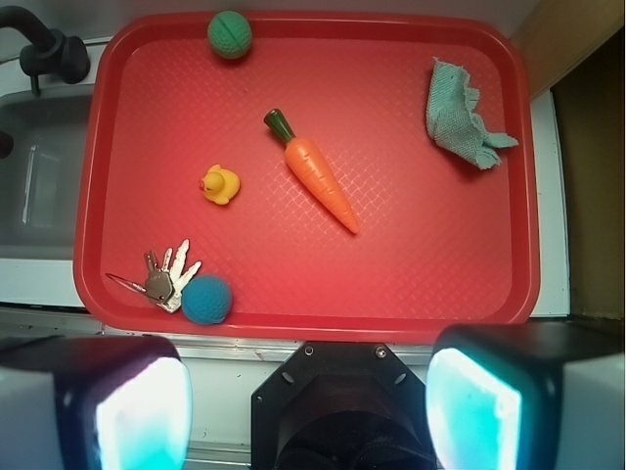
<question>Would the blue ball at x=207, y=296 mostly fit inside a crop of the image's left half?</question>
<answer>yes</answer>
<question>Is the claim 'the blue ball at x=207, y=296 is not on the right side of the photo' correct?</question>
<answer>yes</answer>
